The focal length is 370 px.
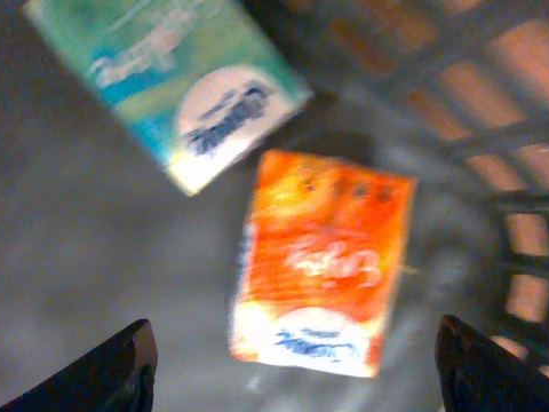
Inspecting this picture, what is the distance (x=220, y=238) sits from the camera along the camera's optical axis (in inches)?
5.83

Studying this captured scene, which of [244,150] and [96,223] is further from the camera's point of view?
[96,223]

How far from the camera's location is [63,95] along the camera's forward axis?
13.8cm

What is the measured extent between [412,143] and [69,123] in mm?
131

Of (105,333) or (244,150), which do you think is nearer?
(244,150)

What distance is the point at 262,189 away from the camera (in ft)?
0.421

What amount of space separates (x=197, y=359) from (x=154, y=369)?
0.193 feet

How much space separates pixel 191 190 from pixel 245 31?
5.2cm

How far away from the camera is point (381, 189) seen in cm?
12.6

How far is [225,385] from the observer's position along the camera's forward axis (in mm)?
155

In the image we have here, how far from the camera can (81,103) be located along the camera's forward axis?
13.8cm

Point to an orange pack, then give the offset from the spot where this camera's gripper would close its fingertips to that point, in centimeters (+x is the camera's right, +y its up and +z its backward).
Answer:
[320,263], offset (1.1, 1.4, -3.0)

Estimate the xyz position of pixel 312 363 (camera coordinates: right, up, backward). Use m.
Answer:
(0.014, -0.055, -0.128)

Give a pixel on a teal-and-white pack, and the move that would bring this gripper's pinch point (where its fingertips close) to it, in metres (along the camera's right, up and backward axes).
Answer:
[166, 80], offset (-0.038, 0.071, -0.018)

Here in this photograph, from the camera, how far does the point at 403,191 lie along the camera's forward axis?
0.127 m

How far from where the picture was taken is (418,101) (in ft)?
0.429

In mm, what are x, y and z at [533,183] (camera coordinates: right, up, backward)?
(91, 8, -124)

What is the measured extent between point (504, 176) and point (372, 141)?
0.051 meters
